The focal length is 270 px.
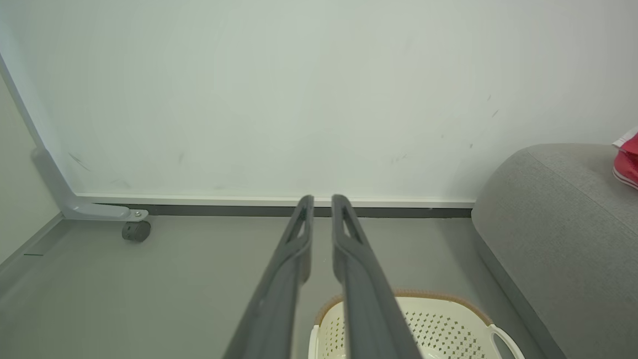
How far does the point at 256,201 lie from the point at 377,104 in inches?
16.18

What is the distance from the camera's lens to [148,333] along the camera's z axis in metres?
0.499

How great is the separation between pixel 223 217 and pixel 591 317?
817 millimetres

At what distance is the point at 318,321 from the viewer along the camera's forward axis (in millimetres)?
397

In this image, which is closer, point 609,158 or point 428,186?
point 609,158

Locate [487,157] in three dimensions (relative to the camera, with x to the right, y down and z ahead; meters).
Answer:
(0.475, -0.063, 0.740)

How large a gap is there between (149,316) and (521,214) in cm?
79.8

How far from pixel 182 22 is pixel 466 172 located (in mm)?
789

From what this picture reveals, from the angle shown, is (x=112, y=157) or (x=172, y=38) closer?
(x=172, y=38)

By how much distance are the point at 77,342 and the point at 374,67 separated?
32.52 inches

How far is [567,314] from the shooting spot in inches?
16.27

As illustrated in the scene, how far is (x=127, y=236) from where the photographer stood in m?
0.649

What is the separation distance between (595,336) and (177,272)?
2.644 feet

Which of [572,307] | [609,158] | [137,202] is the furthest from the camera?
[137,202]

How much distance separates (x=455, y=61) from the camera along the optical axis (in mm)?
604

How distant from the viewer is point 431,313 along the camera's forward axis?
471 millimetres

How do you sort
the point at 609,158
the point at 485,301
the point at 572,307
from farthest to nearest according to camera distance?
the point at 485,301
the point at 609,158
the point at 572,307

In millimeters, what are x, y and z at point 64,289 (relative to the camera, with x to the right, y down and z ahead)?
(-567, 244, 556)

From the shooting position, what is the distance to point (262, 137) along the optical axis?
669 millimetres

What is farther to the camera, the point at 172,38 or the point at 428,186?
the point at 428,186

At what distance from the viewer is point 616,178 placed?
1.436 ft

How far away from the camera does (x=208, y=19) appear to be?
53.5 cm

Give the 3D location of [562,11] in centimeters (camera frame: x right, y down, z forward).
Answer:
(53.0, -36.6, 55.6)
